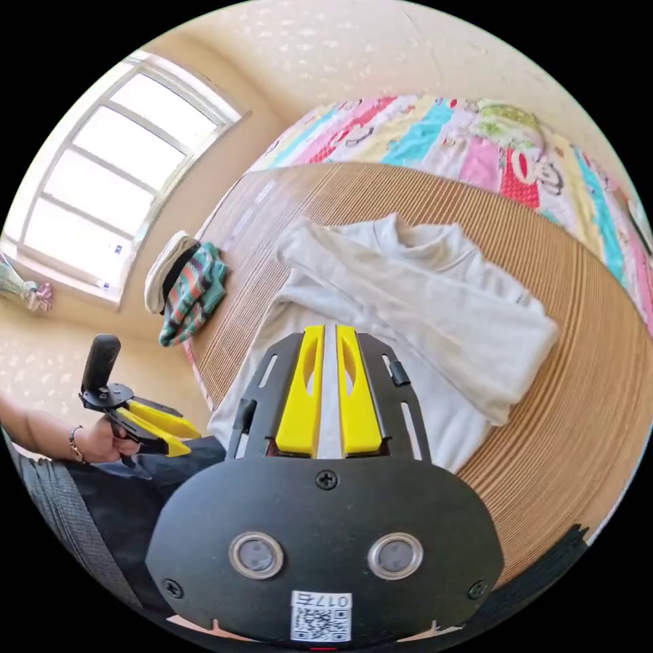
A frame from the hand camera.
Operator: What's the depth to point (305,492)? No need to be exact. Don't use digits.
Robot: four centimetres
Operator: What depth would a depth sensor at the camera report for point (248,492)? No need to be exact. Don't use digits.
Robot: four centimetres
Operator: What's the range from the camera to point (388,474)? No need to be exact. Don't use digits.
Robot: four centimetres
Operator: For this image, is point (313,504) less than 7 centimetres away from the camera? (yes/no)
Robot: yes
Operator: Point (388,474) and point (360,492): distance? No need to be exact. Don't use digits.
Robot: one centimetre
